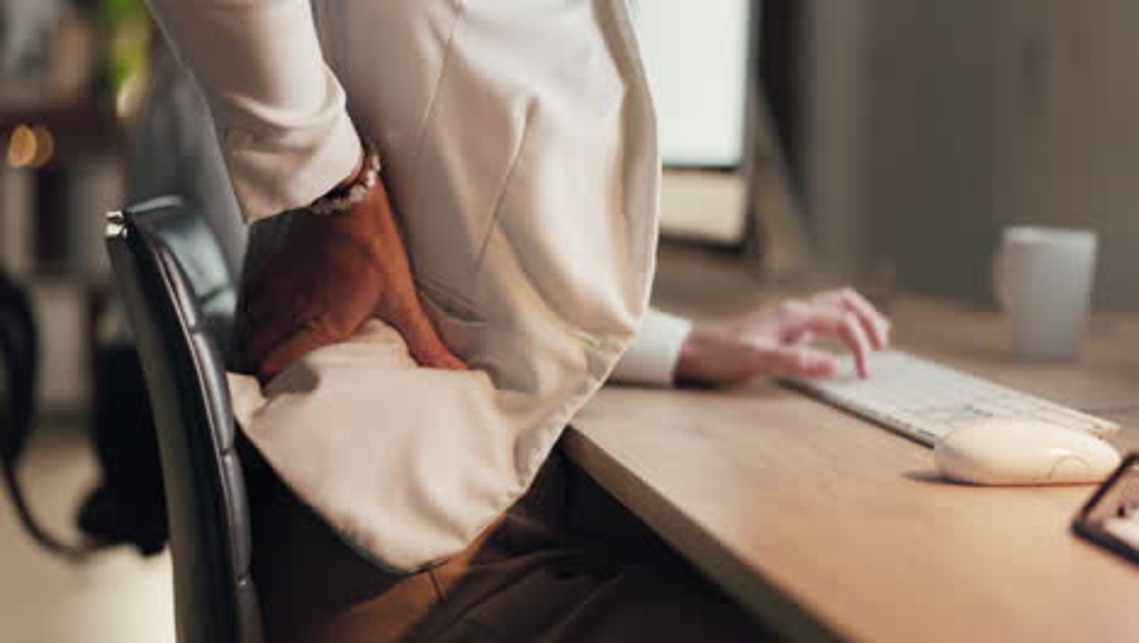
Can you tell whether the white mug seen at (1045, 288) is broader than 11 centimetres? Nope
For this image, determine the depth of the white mug seen at (1045, 288). The white mug seen at (1045, 288) sits 169 centimetres from the camera.
Range to the white computer mouse seen at (1023, 454)? The camera is separated from the white computer mouse seen at (1023, 454) by 119 centimetres.
Give the true size of the white computer mouse seen at (1023, 454) along its longest axis. The maximum extent of the white computer mouse seen at (1023, 454) is roughly 11 centimetres.
